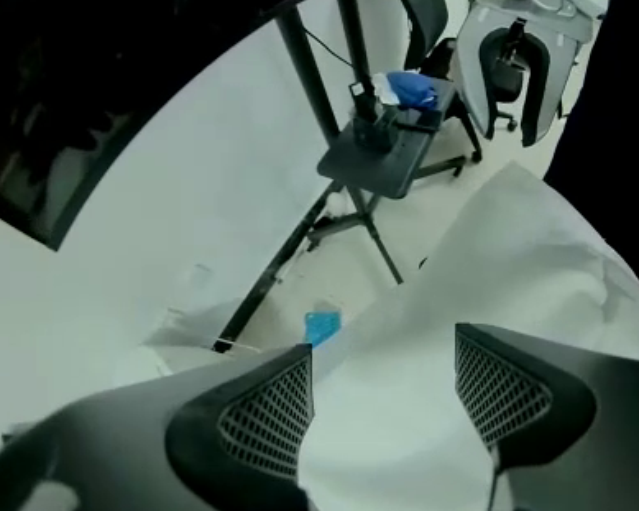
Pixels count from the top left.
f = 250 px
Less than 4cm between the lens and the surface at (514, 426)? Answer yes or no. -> no
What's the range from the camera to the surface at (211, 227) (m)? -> The depth of the surface at (211, 227) is 0.827m.
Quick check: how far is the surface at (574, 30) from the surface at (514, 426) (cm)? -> Going straight from the surface at (574, 30) to the surface at (514, 426) covers 25.9cm.
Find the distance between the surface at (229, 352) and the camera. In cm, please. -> In this image, the depth of the surface at (229, 352) is roughly 115.5cm.
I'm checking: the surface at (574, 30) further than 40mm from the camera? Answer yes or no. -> yes
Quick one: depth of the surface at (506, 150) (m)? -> The range from the camera to the surface at (506, 150) is 1.033m.
